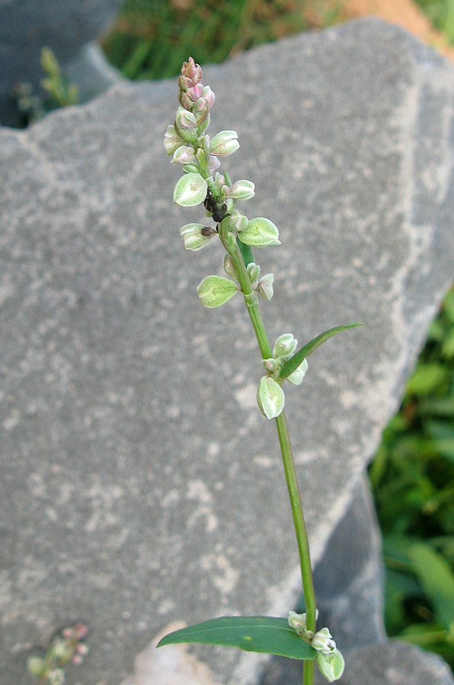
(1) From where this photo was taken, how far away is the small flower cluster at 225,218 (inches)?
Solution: 4.1 in
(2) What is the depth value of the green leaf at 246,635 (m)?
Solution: 0.116 m
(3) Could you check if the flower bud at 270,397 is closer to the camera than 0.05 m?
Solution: no
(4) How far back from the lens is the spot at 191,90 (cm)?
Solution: 10.1 cm
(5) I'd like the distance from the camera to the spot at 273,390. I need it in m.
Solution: 0.110 m
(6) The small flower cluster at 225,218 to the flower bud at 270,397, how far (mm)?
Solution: 20 mm
